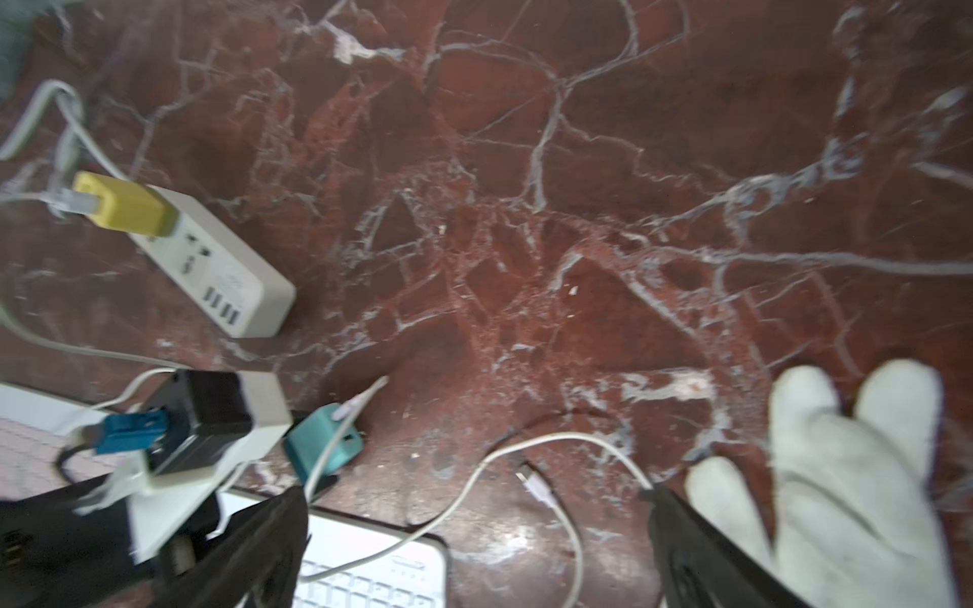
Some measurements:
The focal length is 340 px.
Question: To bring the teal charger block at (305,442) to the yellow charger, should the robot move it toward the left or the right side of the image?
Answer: left

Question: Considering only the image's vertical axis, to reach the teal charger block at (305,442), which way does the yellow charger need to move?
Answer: down

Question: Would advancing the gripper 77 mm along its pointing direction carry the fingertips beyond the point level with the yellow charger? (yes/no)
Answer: no

